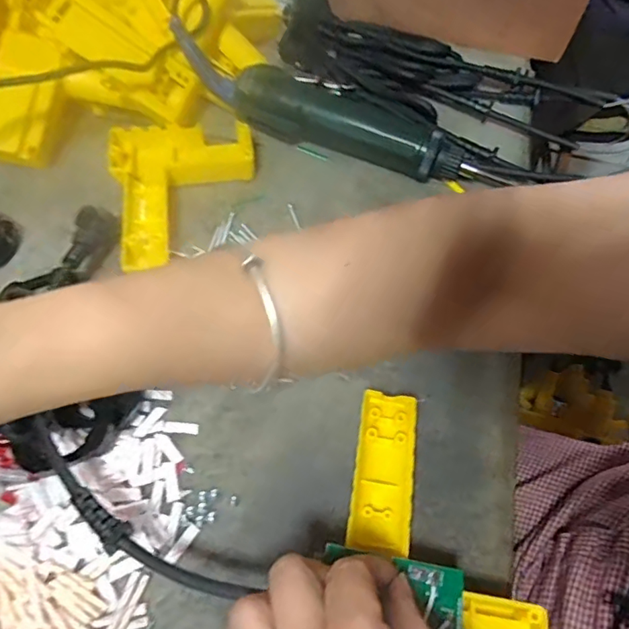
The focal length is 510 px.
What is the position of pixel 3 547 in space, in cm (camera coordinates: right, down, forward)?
(-17.0, 12.7, 27.6)

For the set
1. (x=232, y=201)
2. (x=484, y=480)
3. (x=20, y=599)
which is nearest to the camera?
(x=20, y=599)

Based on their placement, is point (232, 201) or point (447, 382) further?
point (232, 201)

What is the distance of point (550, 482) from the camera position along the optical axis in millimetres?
483

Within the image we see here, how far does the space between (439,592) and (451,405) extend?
119 millimetres

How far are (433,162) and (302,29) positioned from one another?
0.196 metres

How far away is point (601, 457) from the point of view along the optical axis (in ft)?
1.608

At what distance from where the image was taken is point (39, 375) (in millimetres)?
187

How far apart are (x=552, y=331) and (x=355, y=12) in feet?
1.699

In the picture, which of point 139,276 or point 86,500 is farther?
point 86,500

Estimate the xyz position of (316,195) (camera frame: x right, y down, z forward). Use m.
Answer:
(0.001, -0.103, 0.435)

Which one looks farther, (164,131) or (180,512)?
(164,131)

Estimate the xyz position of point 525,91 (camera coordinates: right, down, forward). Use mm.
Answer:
(212, -224, 509)

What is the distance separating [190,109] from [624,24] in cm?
84.2

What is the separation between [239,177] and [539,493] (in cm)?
40.4

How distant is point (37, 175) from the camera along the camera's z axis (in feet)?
1.426

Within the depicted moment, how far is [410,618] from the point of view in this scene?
221mm

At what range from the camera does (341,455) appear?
32.1 centimetres

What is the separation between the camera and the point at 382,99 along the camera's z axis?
18.77 inches

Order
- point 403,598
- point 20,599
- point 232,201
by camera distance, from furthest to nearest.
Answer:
point 232,201 → point 20,599 → point 403,598

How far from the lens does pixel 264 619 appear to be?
20.6 centimetres

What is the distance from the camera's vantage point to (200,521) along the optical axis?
0.291m

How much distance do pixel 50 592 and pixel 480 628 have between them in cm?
22.6
